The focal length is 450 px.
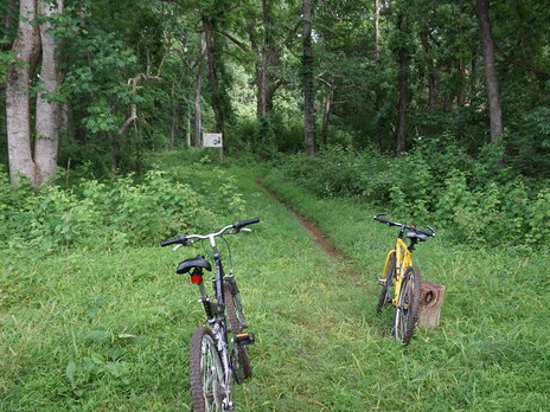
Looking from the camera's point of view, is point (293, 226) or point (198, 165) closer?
point (293, 226)

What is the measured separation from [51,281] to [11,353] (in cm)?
191

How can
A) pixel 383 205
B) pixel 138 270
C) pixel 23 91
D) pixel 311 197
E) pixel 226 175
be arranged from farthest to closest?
pixel 226 175 → pixel 311 197 → pixel 383 205 → pixel 23 91 → pixel 138 270

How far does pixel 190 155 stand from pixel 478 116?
1565 cm

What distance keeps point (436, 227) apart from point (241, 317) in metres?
6.17

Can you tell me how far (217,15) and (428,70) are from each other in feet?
32.0

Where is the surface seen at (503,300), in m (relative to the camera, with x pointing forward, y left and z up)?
(5.36, -2.78, -1.15)

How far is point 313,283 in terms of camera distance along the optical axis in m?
6.41

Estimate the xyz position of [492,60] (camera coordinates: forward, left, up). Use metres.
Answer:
(12.71, -6.18, 4.11)

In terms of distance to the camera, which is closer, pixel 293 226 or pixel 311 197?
pixel 293 226

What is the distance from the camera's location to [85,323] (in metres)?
4.41

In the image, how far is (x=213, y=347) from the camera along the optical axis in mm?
3013

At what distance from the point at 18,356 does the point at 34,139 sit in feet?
25.0

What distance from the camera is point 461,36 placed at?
17.3 metres

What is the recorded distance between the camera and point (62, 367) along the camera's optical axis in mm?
3685

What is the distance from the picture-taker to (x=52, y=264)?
239 inches

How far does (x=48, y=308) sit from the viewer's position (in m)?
4.75

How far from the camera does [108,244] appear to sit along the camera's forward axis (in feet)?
23.6

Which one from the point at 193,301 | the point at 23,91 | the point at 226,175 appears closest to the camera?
the point at 193,301

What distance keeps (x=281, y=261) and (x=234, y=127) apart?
2198cm

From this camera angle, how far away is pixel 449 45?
61.9ft

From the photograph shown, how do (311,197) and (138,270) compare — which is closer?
(138,270)

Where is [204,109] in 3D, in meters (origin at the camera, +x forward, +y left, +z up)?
(40.97, 6.30, 8.65)
